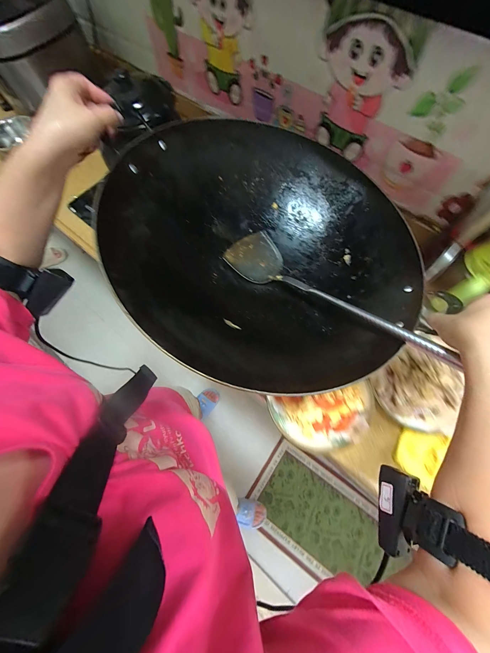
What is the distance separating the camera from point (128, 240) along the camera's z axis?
1.114 feet

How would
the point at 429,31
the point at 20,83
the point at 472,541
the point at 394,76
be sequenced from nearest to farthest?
the point at 472,541 → the point at 429,31 → the point at 394,76 → the point at 20,83

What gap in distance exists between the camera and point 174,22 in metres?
0.629

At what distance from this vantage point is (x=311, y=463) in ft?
3.738

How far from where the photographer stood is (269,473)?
1133 millimetres

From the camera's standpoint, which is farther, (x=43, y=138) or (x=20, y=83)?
(x=20, y=83)

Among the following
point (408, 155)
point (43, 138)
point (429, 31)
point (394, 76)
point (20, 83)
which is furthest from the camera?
point (20, 83)

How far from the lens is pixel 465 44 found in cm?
35.4

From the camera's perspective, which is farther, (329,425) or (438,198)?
(438,198)

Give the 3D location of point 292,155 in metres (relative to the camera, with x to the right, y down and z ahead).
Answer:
(0.090, -0.322, 0.446)

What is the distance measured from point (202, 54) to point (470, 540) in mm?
1075

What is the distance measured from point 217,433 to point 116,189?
45.55 inches

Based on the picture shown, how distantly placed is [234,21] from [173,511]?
0.895 m

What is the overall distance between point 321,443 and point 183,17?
107.7 centimetres

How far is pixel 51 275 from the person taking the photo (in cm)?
32.1

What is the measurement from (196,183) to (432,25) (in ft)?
1.417

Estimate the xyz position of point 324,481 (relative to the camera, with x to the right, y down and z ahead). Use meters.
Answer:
(0.369, 0.723, 1.107)

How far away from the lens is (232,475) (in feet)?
3.736

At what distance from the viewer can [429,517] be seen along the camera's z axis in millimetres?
187

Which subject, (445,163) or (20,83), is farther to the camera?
(20,83)

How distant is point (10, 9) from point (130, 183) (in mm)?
1067

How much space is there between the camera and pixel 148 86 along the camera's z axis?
19.07 inches

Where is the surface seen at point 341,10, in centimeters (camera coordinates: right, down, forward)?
(17.0, -55.4, 41.6)
